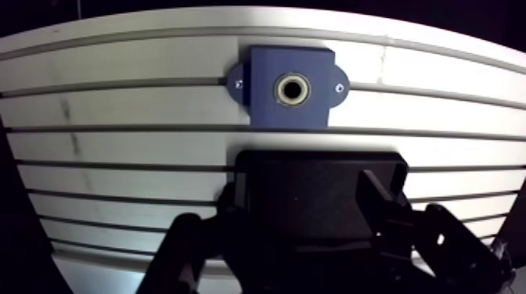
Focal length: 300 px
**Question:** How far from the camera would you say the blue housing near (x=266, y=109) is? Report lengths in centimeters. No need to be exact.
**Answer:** roughly 27 cm

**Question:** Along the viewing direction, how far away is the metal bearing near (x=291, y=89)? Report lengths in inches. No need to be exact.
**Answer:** roughly 10 in

